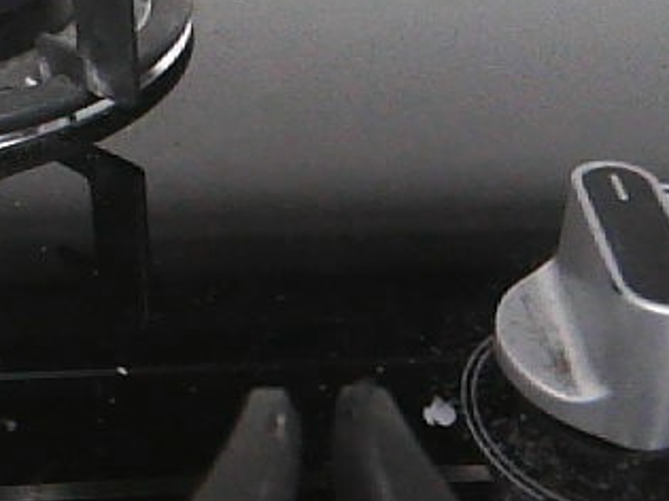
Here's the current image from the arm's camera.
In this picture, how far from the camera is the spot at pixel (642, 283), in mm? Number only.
169
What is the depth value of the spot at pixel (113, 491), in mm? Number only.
184
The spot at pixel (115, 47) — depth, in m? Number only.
0.264
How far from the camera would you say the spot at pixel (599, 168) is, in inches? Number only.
7.7
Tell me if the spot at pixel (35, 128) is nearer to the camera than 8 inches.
no
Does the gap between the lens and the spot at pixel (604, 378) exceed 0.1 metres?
yes
